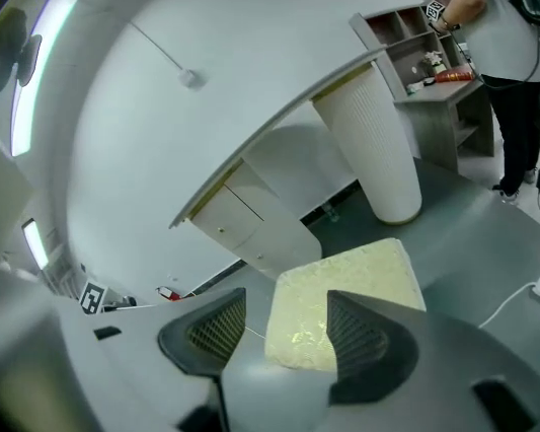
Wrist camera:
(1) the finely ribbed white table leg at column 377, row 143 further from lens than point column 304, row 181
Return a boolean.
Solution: False
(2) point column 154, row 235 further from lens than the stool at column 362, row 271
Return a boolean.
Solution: True
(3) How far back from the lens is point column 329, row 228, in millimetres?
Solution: 990 millimetres
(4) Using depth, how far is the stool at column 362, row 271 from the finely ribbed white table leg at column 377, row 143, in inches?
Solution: 18.3 inches
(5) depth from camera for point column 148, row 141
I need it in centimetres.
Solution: 79.3 centimetres
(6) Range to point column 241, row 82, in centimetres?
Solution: 68.5 centimetres
